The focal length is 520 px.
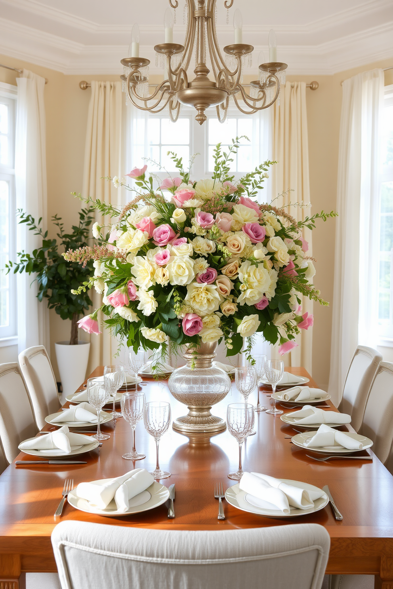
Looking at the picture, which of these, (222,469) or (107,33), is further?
(107,33)

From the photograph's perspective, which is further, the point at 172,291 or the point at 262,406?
the point at 262,406

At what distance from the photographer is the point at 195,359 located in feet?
5.91

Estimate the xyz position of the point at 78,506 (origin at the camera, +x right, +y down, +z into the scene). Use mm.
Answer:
(-277, 497, 1231)

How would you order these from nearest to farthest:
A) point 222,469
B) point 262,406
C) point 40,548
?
point 40,548 < point 222,469 < point 262,406

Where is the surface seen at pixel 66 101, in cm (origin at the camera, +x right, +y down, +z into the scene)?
(-120, -178, 484)

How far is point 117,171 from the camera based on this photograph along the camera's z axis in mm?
4723

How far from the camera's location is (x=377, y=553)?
1132mm

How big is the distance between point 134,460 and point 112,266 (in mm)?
610

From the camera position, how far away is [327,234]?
15.9ft

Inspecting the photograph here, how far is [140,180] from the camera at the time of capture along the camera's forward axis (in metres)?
1.92

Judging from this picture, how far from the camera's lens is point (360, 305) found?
4.45 m

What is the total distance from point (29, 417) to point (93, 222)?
283 cm

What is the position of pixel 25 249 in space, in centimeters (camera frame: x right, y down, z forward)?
(-145, -38, 445)

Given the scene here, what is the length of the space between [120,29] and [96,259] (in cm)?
330

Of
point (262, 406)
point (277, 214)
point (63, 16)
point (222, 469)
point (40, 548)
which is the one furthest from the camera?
point (63, 16)

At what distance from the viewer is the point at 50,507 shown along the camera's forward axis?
1271 millimetres

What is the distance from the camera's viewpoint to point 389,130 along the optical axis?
439cm

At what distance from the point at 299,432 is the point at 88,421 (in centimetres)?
76

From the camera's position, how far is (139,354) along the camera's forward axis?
231 cm

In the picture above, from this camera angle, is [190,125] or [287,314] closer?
[287,314]

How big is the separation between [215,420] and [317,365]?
3264 mm

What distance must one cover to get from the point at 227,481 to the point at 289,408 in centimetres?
82
